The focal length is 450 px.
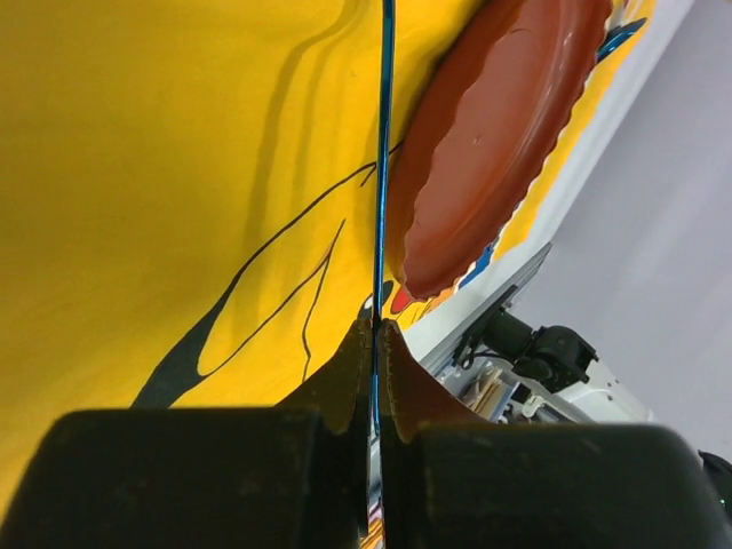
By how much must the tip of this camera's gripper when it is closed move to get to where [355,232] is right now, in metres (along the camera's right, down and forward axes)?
(-0.008, -0.036, 0.033)

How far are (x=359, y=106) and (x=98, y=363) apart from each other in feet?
0.332

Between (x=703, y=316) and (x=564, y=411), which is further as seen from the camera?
(x=703, y=316)

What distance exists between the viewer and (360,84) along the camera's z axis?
131mm

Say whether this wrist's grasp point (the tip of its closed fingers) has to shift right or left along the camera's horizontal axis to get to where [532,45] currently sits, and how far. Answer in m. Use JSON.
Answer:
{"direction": "right", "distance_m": 0.077}

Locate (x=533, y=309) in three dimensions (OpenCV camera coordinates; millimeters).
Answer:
(352, 74, 969)

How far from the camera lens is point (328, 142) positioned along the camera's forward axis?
13.4 cm

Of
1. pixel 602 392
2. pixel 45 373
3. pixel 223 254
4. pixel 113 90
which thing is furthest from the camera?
pixel 602 392

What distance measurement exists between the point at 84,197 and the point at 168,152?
0.061 ft

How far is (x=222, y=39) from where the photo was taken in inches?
3.46

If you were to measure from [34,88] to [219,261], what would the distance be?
0.062 meters

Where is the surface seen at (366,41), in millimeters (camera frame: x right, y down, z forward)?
(-1, -64, 123)

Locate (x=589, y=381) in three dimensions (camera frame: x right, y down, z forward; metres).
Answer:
(0.297, 0.145, 0.606)

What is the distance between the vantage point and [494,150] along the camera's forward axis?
0.844ft

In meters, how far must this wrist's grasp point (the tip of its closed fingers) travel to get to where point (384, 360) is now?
0.044

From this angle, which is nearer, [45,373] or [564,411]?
[45,373]

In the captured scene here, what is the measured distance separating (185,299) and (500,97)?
0.178m

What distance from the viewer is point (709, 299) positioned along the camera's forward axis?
2.555 ft

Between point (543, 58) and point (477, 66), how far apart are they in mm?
113

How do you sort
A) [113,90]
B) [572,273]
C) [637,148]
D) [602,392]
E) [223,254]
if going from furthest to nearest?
[572,273] → [637,148] → [602,392] → [223,254] → [113,90]

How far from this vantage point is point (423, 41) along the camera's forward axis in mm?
143

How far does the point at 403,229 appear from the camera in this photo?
17.7cm

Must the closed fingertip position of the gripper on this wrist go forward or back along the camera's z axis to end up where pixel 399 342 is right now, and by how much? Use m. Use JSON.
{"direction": "back", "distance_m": 0.027}

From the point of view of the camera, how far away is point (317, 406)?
0.080 meters

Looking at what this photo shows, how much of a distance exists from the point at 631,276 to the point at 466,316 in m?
0.476

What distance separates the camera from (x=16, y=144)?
70 mm
